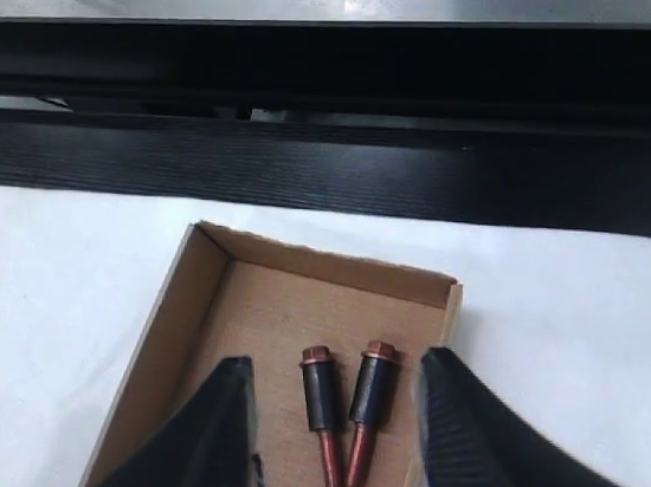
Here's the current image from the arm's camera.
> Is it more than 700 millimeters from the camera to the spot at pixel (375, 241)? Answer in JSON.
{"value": false}
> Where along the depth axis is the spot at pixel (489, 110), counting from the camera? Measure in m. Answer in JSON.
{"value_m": 0.368}
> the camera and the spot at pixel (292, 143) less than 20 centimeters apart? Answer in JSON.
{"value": false}
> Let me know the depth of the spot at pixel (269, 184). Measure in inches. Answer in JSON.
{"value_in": 14.6}
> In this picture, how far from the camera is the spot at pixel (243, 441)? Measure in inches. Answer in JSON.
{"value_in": 4.2}
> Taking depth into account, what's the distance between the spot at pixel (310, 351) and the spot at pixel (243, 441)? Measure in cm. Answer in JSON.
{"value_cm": 20.3}
